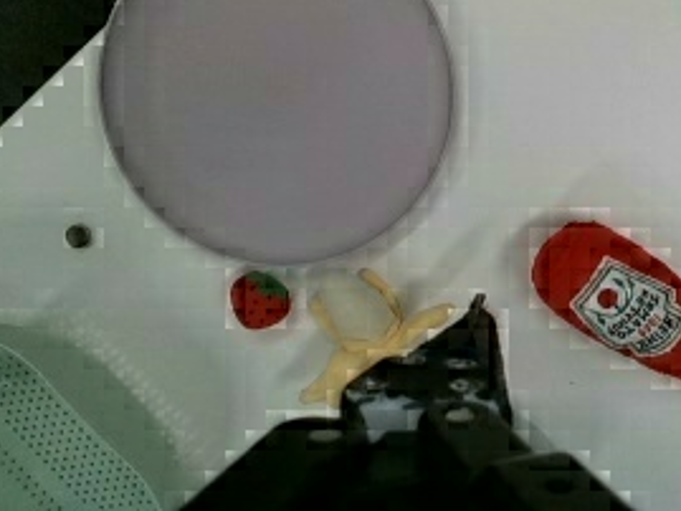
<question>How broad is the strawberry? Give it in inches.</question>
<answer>1.7 inches</answer>
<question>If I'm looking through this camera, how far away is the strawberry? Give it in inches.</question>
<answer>21.7 inches</answer>
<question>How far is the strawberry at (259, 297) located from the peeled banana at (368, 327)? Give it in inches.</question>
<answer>3.2 inches</answer>
